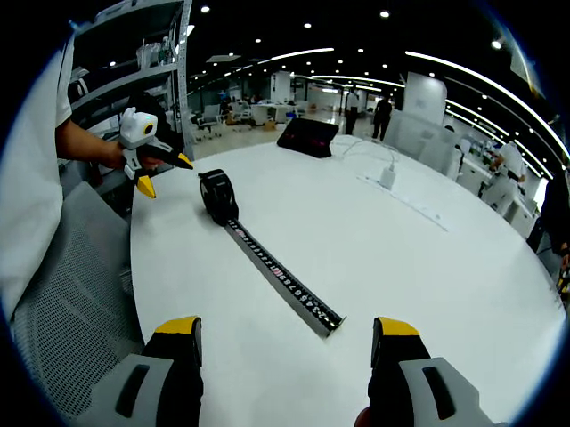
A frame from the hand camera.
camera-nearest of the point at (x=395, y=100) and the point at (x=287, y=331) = point at (x=287, y=331)
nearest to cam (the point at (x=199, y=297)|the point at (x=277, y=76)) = point at (x=199, y=297)
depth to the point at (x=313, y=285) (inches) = 8.8
